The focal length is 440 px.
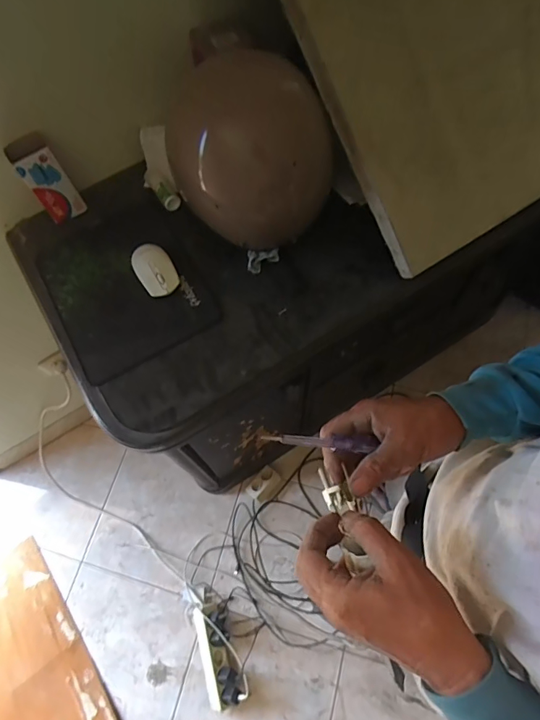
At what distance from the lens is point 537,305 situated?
1.481 meters

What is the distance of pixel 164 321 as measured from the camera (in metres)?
0.686

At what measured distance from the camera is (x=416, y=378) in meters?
1.528

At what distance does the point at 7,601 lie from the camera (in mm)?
1251

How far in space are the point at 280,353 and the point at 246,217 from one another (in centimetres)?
21.3

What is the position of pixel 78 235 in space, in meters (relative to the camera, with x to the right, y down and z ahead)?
(-0.334, -0.217, 0.758)

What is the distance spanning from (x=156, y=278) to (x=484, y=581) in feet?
1.885

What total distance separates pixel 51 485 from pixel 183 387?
0.998 m

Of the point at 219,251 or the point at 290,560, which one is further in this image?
the point at 290,560

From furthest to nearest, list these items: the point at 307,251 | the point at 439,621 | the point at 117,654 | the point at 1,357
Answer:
1. the point at 117,654
2. the point at 1,357
3. the point at 307,251
4. the point at 439,621

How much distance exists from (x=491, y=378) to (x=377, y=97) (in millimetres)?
436

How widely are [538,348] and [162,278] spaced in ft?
1.698

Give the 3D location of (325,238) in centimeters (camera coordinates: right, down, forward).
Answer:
(9.0, -19.9, 72.5)

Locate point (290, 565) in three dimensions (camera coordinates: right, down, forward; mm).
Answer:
(61, 612, 1284)

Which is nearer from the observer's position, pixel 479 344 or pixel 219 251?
pixel 219 251

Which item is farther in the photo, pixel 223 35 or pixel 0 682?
pixel 0 682

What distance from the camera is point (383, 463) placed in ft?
1.163

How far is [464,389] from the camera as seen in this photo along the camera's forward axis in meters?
0.385

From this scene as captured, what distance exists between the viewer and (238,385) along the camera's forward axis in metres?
0.645

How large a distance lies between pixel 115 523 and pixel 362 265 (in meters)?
1.133

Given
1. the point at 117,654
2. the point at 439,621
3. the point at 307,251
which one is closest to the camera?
the point at 439,621

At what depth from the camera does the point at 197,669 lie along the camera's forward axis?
1.192 m

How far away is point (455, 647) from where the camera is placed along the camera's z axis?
277 mm
